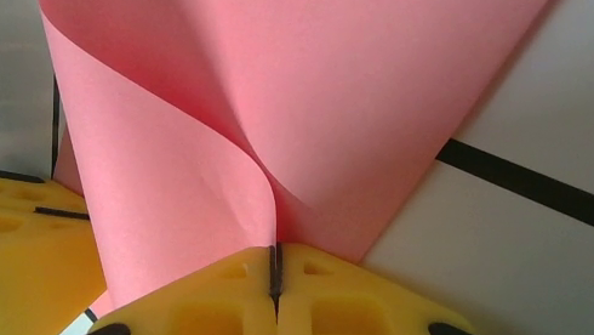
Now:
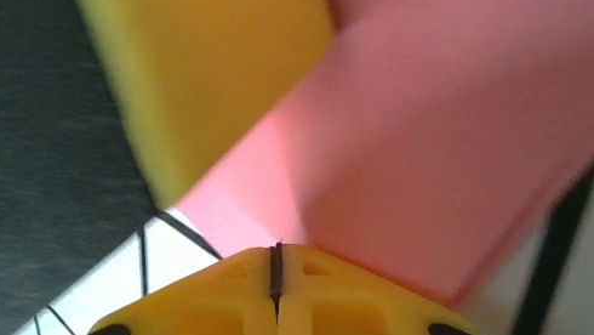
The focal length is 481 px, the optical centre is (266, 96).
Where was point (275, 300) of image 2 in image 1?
on the gripper
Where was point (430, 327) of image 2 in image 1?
on the gripper
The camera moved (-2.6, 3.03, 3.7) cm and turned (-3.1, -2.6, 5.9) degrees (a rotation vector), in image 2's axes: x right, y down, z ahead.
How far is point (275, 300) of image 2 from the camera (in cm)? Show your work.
Same point in image 1: it moves with the camera, so can't triangulate
Estimated depth ≈ 6.9 cm
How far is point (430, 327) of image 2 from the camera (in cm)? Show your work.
Same point in image 1: it moves with the camera, so can't triangulate
Estimated depth ≈ 6.2 cm
